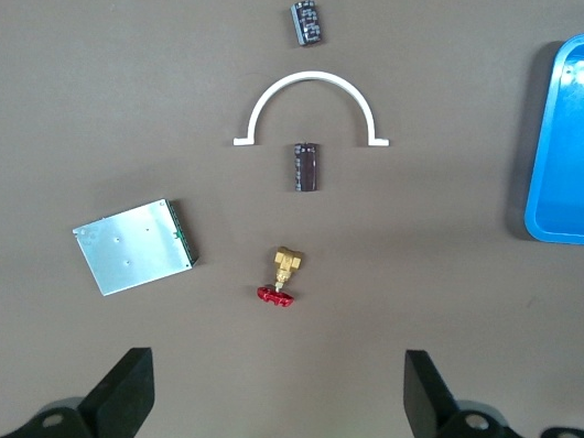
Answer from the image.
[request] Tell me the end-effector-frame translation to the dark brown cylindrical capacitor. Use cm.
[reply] 1.1 cm to the right, 8.7 cm up and 39.4 cm forward
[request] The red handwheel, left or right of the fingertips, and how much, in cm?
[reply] 3.0 cm to the left
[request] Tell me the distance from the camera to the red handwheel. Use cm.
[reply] 57.2 cm
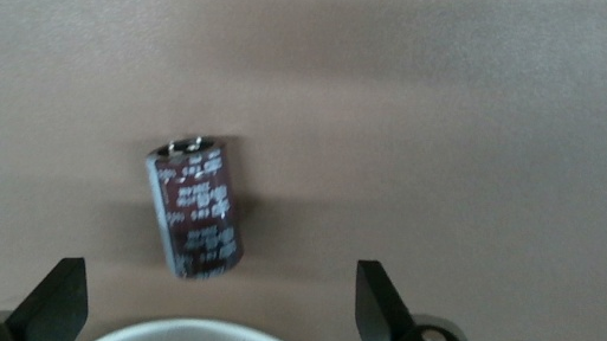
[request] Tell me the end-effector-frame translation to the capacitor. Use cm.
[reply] 0.9 cm to the left, 2.8 cm up and 0.0 cm forward
